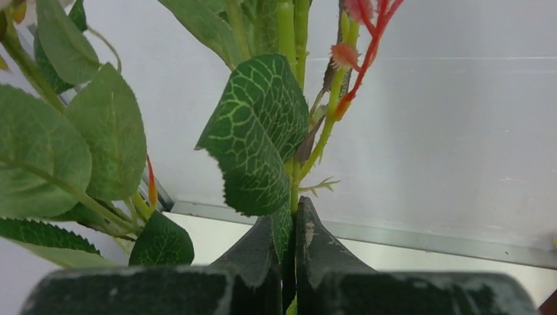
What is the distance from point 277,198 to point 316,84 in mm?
225

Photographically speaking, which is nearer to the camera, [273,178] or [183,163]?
[273,178]

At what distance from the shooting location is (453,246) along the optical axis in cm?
39.0

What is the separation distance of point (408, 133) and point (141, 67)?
0.902ft

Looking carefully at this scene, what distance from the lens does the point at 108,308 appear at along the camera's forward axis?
0.032 meters

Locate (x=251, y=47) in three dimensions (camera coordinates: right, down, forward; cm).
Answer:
(-0.8, -3.2, 9.7)

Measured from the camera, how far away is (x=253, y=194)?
0.079 m

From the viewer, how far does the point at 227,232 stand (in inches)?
18.57

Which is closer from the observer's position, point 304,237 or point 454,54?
point 304,237

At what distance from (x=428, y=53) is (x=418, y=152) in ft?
0.353

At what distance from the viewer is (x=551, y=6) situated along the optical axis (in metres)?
0.207

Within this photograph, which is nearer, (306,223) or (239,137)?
(239,137)

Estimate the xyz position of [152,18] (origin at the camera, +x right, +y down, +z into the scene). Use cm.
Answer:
(-11.1, -12.3, 30.2)

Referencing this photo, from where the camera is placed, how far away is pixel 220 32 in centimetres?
9.6

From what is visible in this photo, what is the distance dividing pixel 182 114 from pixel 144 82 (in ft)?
0.169

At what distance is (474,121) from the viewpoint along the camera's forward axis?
28.3cm

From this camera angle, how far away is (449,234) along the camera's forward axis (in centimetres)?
39.9

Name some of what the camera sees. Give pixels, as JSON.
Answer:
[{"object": "green flower stem", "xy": [296, 170]}]
